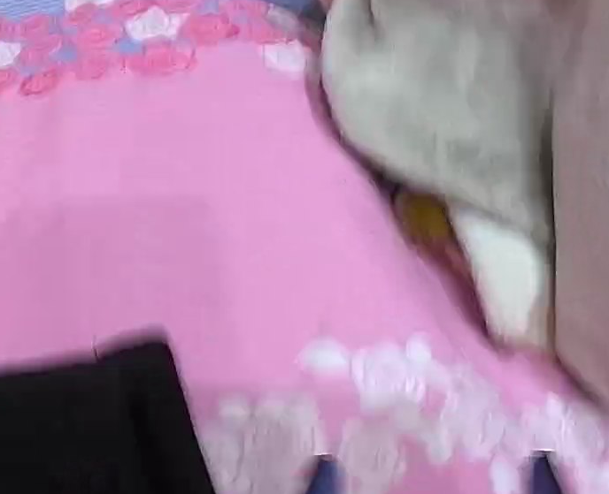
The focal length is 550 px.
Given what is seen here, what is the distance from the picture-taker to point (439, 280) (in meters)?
0.211

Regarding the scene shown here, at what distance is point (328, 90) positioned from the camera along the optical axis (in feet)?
0.838

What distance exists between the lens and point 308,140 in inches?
9.63

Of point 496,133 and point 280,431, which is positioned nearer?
point 280,431

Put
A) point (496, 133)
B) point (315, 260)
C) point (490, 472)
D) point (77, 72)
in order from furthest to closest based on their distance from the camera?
point (77, 72)
point (496, 133)
point (315, 260)
point (490, 472)

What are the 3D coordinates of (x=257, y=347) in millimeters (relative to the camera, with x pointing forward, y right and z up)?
(171, -15, -31)

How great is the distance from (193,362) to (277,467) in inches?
1.64

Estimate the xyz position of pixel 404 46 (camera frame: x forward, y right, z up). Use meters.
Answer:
(0.249, 0.043, 0.097)

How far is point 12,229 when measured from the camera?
0.627ft

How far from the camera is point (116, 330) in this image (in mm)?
169

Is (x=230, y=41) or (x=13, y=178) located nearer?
(x=13, y=178)

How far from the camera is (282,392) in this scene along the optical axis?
161 mm

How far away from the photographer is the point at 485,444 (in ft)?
0.511

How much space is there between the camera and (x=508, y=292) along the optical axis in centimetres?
22.1

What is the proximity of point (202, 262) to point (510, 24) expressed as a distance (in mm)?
167

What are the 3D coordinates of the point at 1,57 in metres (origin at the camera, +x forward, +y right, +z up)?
(0.281, -0.188, 0.119)

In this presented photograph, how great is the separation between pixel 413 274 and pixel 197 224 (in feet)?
0.274

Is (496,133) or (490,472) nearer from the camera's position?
(490,472)

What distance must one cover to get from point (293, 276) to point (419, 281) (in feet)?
0.157

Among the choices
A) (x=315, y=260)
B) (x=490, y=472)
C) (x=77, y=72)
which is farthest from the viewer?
(x=77, y=72)

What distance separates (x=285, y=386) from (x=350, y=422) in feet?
0.074

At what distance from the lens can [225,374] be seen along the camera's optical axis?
6.43 inches

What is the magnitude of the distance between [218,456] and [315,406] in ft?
0.109
